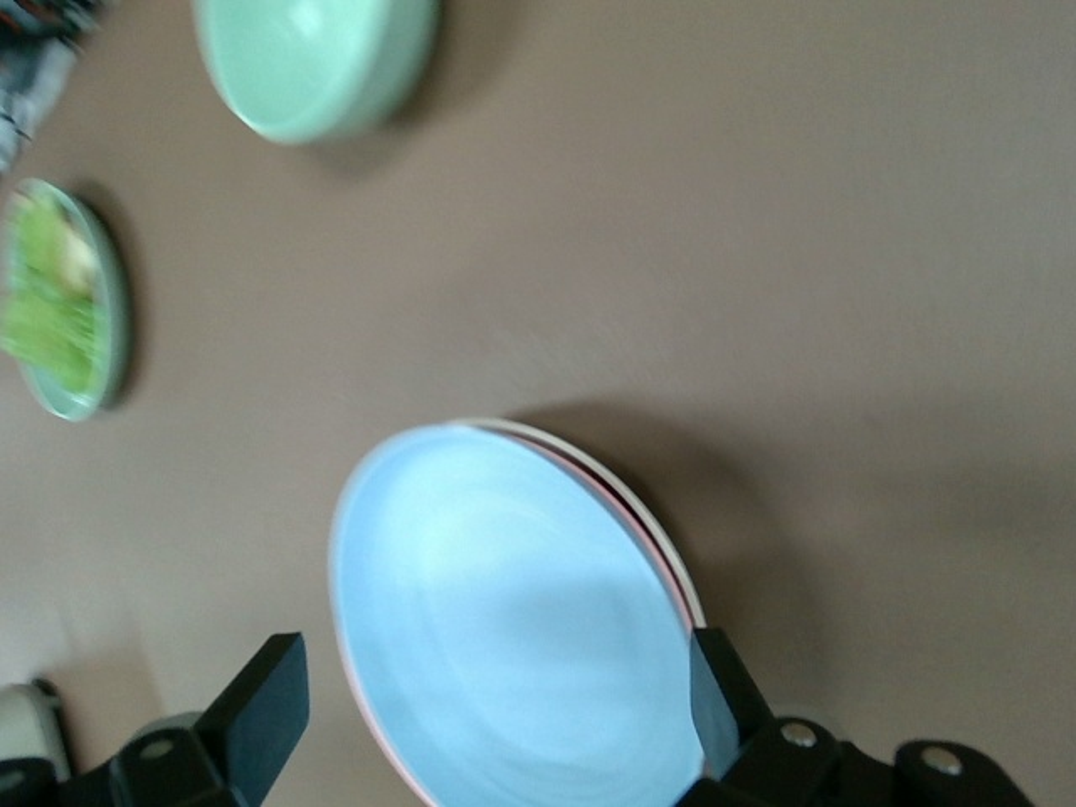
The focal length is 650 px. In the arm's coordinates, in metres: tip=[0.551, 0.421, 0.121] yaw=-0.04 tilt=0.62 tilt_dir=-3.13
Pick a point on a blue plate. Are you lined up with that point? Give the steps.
Blue plate: at (506, 607)
Spot straight below the gripper: (645, 545)
Offset right in the picture ~ -0.075 m
Offset up in the picture ~ -0.049 m
Picture right, in the arm's axes = (cos(yaw), sin(yaw)) = (cos(-0.04), sin(-0.04)) = (0.999, -0.040)
Picture up, in the arm's axes = (-sin(yaw), cos(yaw)) = (0.040, 0.999)
Move = offset right * picture right + offset up * picture up = -0.075 * (0.999, -0.040) + (-0.049) * (0.040, 0.999) = (-0.077, -0.046) m
Target = tip + move = (0.551, 0.421) + (-0.077, -0.046) = (0.474, 0.375) m
Length of the move = sqrt((-0.077)**2 + (-0.046)**2) = 0.090 m
Lined up (within 0.02 m)? 0.090 >= 0.02, so no
